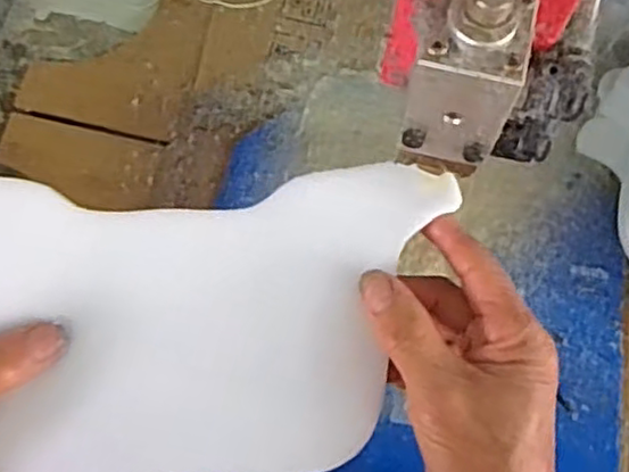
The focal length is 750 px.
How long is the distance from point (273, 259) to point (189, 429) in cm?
8.5

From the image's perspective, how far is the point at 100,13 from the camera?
602mm

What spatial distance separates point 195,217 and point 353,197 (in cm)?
7.4

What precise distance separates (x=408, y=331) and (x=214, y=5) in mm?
376

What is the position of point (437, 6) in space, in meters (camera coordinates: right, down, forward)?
(0.039, -0.073, 0.237)

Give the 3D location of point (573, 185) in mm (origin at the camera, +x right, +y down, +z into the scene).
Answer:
(193, -38, 560)

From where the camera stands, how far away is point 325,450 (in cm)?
34.1

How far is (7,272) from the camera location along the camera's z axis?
1.094 ft

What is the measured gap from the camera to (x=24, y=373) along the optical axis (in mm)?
328

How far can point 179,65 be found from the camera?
0.582 m

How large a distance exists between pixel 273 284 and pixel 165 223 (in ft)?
0.188

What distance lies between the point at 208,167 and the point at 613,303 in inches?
12.08

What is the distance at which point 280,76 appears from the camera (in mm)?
583

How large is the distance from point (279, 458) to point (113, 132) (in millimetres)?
313

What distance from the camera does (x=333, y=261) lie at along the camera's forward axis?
1.134ft

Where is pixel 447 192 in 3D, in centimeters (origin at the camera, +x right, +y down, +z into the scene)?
(6.1, -2.1, 34.9)

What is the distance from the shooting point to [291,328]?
0.347m

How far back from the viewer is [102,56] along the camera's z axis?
58.2cm
